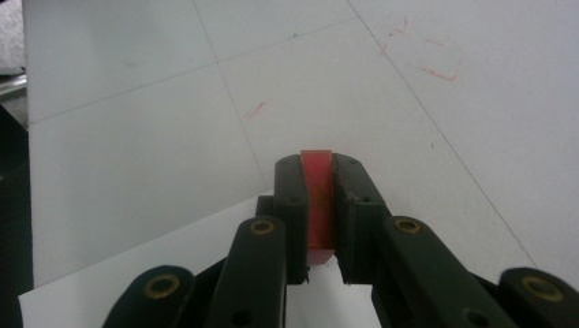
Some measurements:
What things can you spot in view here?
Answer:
I can see a black gripper, a red block-like object, a white sheet, and a pale surface with thin lines and a few orange-red marks.
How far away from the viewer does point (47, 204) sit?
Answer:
Around 0.138 m
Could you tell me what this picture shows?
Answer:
A black robotic gripper is holding a slim red object between its fingers above a pale surface marked with thin lines.
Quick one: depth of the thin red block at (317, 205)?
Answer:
Around 0.097 m
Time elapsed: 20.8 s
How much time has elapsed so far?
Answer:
20.8 seconds have elapsed.
